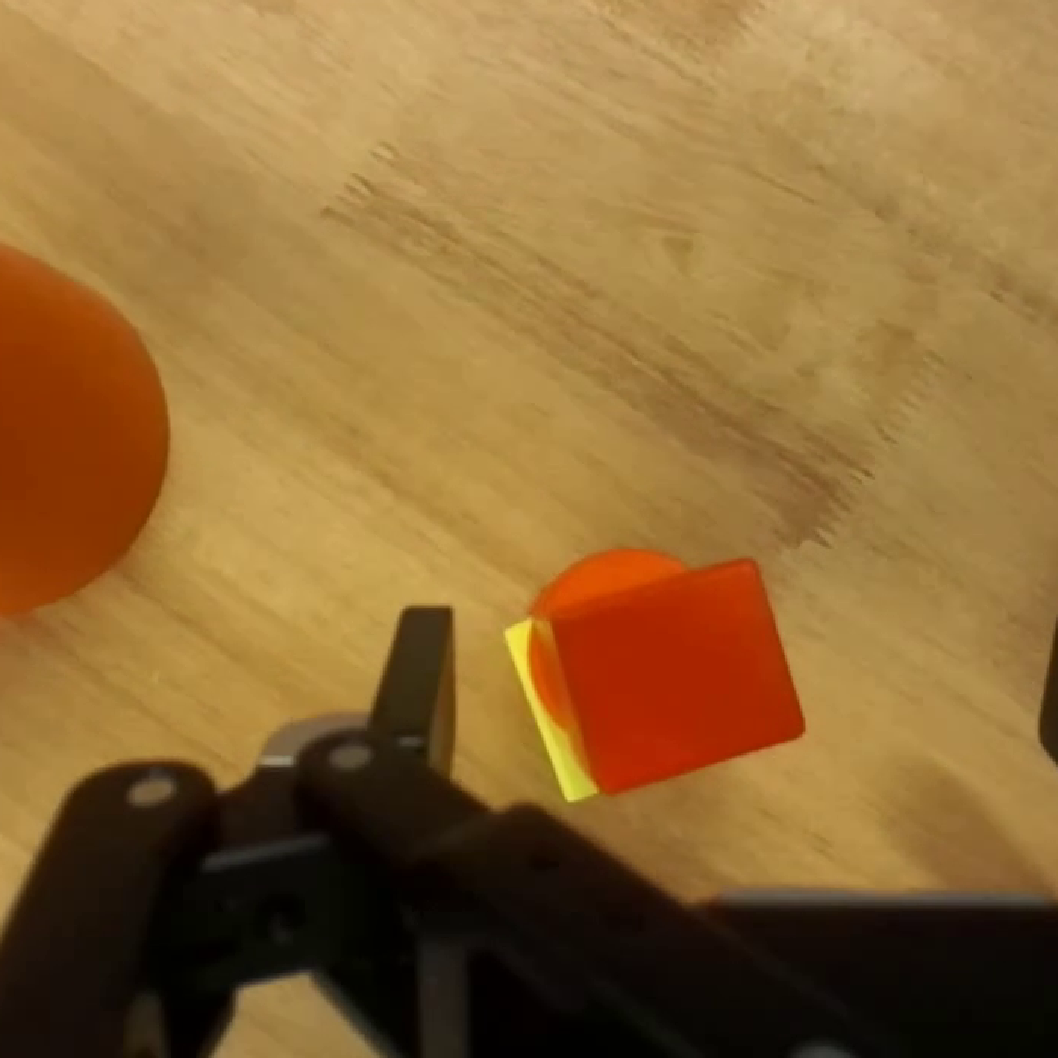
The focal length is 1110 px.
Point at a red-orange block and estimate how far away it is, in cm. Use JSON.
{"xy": [660, 654], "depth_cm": 16.2}
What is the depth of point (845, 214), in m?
0.259
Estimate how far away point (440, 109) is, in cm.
25.3
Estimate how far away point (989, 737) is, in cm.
25.2
